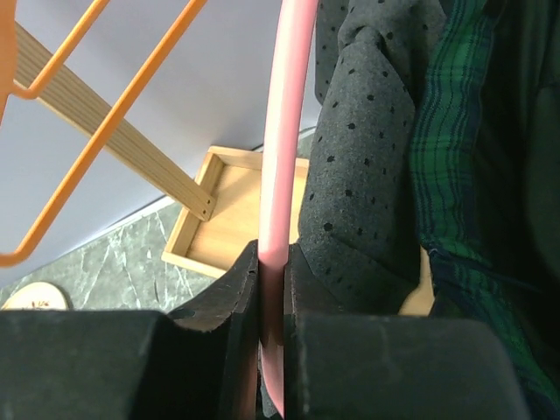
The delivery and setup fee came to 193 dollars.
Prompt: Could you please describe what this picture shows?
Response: A black gripper is in front of a smooth pink bar, with orange bars to the left and grey dotted and dark green fabric to the right.

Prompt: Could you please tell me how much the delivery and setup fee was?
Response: 193 dollars.

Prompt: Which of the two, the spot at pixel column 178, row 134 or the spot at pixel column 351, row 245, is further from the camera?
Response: The spot at pixel column 178, row 134.

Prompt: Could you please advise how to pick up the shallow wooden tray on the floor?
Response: Grip it by its raised rim.

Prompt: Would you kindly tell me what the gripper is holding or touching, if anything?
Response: A smooth pink bar.

